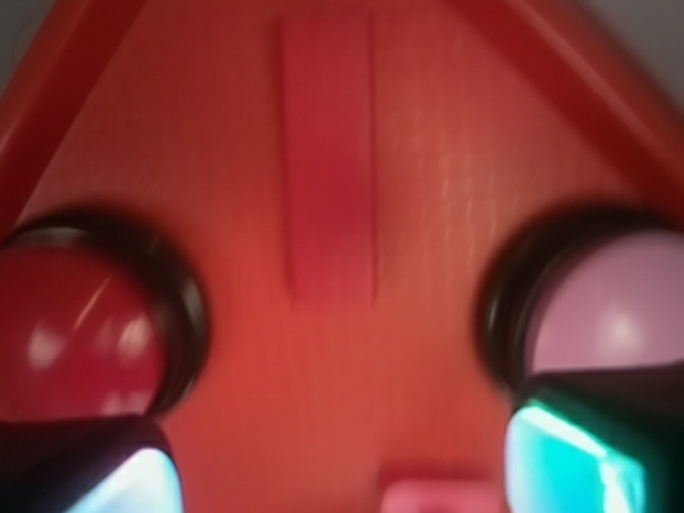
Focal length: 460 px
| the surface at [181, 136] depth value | 0.159 m |
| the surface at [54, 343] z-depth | 0.140 m |
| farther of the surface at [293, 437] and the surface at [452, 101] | the surface at [293, 437] |
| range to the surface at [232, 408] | 0.176 m |
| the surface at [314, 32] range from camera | 0.149 m |
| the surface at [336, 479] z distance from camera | 0.182 m |
